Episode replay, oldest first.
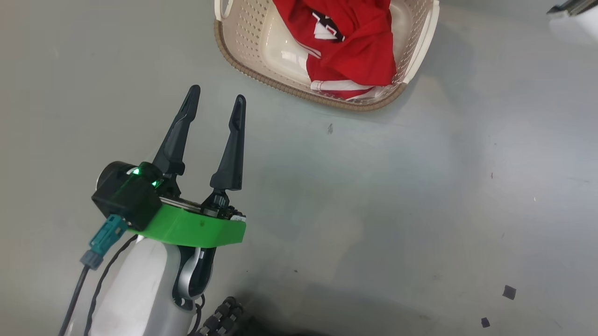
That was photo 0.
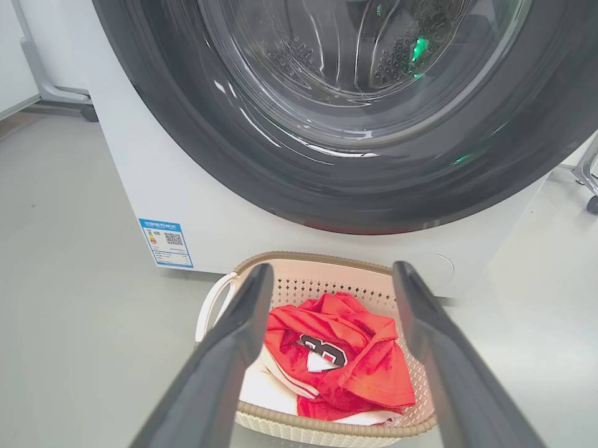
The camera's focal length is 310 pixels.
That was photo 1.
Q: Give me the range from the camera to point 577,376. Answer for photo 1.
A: 44.8 cm
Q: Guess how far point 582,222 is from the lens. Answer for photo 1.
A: 78.0 cm
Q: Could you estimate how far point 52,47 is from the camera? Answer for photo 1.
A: 82.4 cm
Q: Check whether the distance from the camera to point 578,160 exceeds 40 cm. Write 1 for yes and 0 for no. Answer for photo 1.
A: 1
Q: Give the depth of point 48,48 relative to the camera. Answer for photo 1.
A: 82.8 cm
